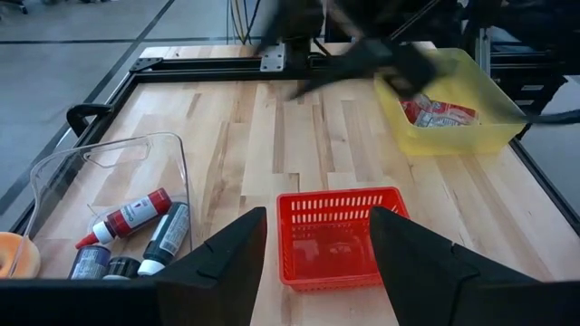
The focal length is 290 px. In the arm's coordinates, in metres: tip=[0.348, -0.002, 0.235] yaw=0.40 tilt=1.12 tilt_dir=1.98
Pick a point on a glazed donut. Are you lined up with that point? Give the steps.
Glazed donut: at (29, 261)
Going straight down, the gripper lands: below the picture
Offset right in the picture: about -0.326 m
Offset up in the picture: about 0.094 m
Picture right, in the arm's axes = (cos(yaw), sin(yaw)) = (cos(0.40), sin(0.40)) = (0.921, 0.389)
Picture up, in the arm's axes = (-sin(yaw), cos(yaw)) = (-0.389, 0.921)
Move = offset right * picture right + offset up * picture up = -0.326 * (0.921, 0.389) + 0.094 * (-0.389, 0.921) = (-0.337, -0.040) m
New position = tip + move = (0.348, -0.002) + (-0.337, -0.040) = (0.011, -0.042) m
Distance to move = sqrt((-0.337)^2 + (-0.040)^2) = 0.339 m
Lined up (within 0.02 m)? 0.339 >= 0.02, so no
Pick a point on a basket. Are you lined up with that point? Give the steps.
Basket: at (324, 247)
Going straight down, the gripper lands: below the picture
Offset right in the picture: about 0.023 m
Offset up in the picture: about 0.121 m
Picture right, in the arm's axes = (cos(yaw), sin(yaw)) = (cos(0.40), sin(0.40)) = (0.921, 0.389)
Picture up, in the arm's axes = (-sin(yaw), cos(yaw)) = (-0.389, 0.921)
Move = offset right * picture right + offset up * picture up = 0.023 * (0.921, 0.389) + 0.121 * (-0.389, 0.921) = (-0.026, 0.120) m
New position = tip + move = (0.348, -0.002) + (-0.026, 0.120) = (0.322, 0.118) m
Distance to move = sqrt((-0.026)^2 + 0.120^2) = 0.123 m
Lined up (within 0.02 m)? 0.123 >= 0.02, so no
